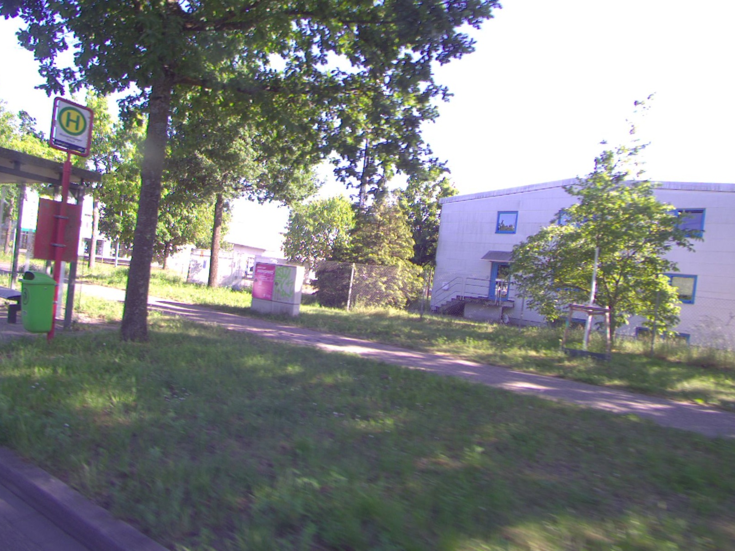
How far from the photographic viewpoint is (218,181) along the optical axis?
14024 mm

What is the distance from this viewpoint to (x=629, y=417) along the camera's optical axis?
572cm

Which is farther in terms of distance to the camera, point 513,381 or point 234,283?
point 234,283

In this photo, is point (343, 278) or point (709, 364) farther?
point (343, 278)

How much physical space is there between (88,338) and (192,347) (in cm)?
147

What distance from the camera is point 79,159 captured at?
19.1 ft

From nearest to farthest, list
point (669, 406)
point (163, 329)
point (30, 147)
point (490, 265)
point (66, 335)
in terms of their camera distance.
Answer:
point (66, 335), point (669, 406), point (163, 329), point (30, 147), point (490, 265)

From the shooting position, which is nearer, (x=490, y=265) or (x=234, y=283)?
(x=234, y=283)

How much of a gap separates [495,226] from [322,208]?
27.6 metres

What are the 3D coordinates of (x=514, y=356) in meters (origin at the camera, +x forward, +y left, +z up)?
(9.82, -3.13, -1.67)

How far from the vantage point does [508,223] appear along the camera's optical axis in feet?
94.4

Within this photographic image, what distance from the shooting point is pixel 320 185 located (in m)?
17.6

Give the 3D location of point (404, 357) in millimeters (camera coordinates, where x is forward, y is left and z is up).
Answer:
(8449, -688, -1477)

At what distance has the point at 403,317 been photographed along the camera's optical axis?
53.1 ft

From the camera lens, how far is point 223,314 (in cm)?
1171

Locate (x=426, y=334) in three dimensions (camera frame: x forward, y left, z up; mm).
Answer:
(11677, -1500, -1461)

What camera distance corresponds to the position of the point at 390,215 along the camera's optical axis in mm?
19639

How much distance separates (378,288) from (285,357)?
10.7m

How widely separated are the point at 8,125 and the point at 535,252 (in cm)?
4181

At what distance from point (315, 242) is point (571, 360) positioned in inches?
1648

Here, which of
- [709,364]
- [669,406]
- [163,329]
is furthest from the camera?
[709,364]

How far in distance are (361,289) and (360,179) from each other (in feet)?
35.2

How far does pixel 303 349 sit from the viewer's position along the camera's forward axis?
746 cm
